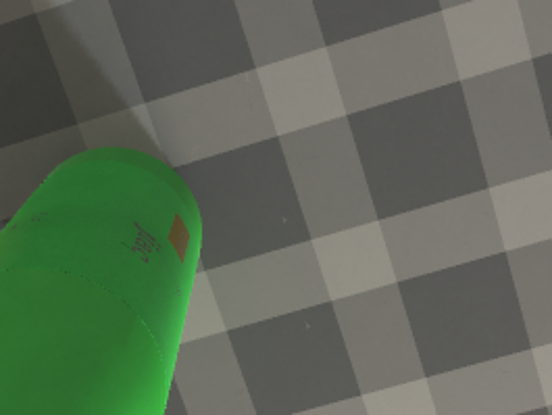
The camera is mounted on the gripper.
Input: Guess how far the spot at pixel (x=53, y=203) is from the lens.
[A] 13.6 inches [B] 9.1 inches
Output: [B]
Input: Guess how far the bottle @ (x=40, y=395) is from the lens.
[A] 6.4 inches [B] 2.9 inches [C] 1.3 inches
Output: [A]
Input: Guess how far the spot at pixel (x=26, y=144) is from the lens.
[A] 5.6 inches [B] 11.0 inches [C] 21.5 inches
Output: [B]
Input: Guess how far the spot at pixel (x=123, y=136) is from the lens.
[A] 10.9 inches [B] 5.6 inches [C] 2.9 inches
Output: [A]
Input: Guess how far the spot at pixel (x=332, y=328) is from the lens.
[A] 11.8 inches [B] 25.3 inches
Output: [A]
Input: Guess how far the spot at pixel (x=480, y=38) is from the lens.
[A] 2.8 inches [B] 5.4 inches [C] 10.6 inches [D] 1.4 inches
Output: [C]
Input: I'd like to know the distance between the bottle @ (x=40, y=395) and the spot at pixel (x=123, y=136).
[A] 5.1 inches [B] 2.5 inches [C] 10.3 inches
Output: [A]
